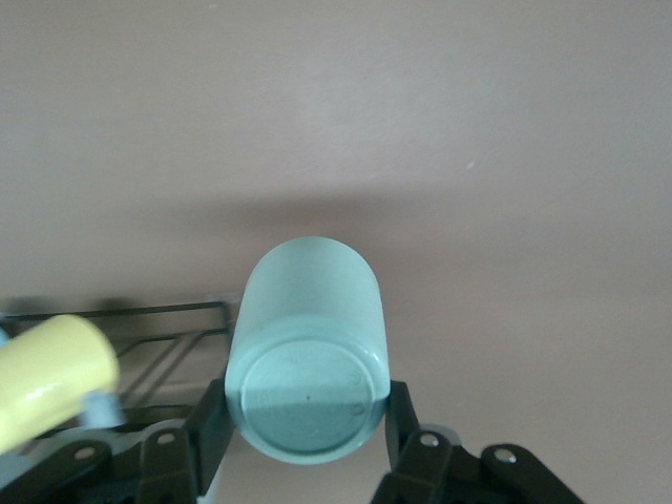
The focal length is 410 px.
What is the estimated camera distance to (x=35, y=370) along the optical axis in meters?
0.260

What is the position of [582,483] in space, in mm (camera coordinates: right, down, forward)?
(265, 250, 438)

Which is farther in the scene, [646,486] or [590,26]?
[646,486]

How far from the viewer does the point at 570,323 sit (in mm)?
394

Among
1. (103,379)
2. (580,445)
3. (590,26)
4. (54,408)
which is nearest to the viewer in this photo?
(54,408)

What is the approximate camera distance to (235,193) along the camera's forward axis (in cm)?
36.3

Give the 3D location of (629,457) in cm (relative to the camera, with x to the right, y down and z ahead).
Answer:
(31.1, 21.8, 43.0)

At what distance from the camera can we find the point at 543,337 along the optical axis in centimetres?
39.7

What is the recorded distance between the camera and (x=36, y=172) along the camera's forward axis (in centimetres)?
35.8

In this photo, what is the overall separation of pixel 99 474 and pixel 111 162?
320 mm

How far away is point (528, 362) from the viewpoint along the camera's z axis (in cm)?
40.4

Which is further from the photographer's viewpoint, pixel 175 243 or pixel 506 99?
pixel 175 243

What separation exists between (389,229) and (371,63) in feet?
0.466

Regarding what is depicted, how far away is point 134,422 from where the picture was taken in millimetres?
394

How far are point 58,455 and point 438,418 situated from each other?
1.238 feet

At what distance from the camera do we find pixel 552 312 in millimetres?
391

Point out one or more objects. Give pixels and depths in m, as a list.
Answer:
- cup (310, 315): 0.137 m

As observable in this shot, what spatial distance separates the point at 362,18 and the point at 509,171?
18.1 cm
